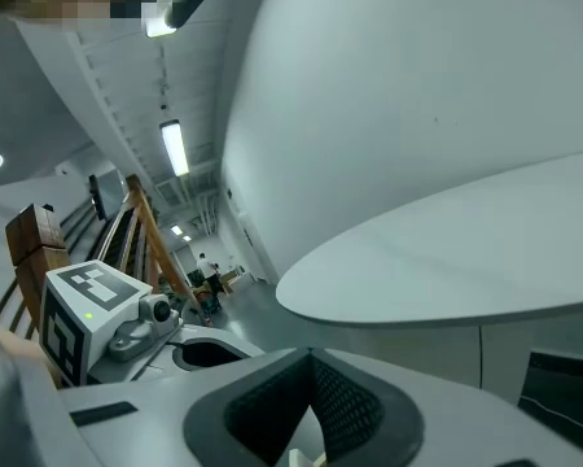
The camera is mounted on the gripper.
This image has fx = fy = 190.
Determine the distance from the point at (219, 101) to the point at (218, 99). Give it in m.
It's about 0.06 m.
Which is at less depth: the point at (219, 101) or the point at (365, 87)?
The point at (365, 87) is closest.
Tell me the distance from the viewpoint to the point at (262, 280). Give it in m.
I'd estimate 4.20 m.
If I'm looking through this camera, how far away is the point at (310, 171)? Give it in m.
1.16 m from the camera.
Compute the depth of the point at (198, 310) in camera coordinates. Give it in m.
About 2.02 m.
What's the camera's distance to the point at (382, 239)? Give it in m.
The depth is 0.34 m.
